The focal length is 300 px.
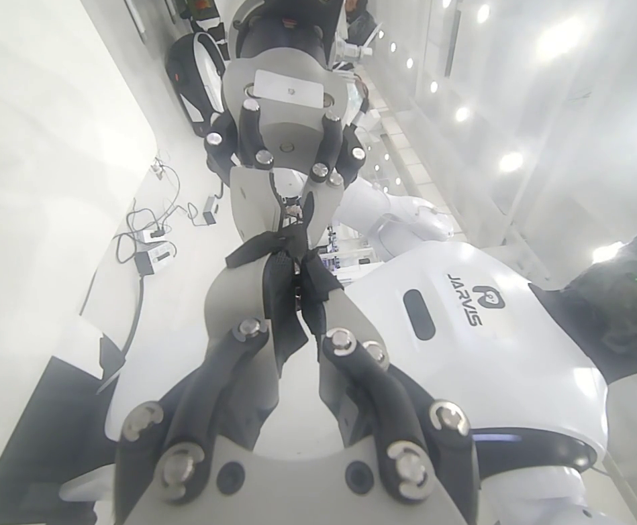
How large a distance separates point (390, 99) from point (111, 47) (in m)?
6.22

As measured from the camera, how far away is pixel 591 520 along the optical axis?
0.27 m

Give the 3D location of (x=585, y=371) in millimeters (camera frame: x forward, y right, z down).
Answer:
(347, 294, 121)

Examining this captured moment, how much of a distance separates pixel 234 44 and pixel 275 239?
158 mm

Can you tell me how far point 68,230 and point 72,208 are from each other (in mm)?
39

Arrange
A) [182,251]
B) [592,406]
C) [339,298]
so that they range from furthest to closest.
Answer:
[182,251], [592,406], [339,298]

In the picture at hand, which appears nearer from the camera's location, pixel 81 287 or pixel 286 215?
pixel 286 215

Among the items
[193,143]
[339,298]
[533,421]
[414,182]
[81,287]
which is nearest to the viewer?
[339,298]

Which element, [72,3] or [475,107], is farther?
[475,107]

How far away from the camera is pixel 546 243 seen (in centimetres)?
445.4

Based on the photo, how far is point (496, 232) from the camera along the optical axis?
207.69 inches

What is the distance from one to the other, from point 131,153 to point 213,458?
71.1 cm

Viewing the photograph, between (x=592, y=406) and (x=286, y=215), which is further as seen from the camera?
(x=592, y=406)

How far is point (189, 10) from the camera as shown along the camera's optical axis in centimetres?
249.1

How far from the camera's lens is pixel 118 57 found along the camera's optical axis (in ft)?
5.39

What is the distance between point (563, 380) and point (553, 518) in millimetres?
125

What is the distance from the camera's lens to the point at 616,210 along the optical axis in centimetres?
356.5

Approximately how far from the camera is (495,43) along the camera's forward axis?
459.1cm

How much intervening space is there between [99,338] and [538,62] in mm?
5518

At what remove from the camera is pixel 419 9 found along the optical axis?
5.79 meters

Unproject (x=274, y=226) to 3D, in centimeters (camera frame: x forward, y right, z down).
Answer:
(13.9, -2.1, -1.7)

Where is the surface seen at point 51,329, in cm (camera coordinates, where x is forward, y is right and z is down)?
(38.3, -36.1, 9.0)

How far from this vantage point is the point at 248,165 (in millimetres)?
149
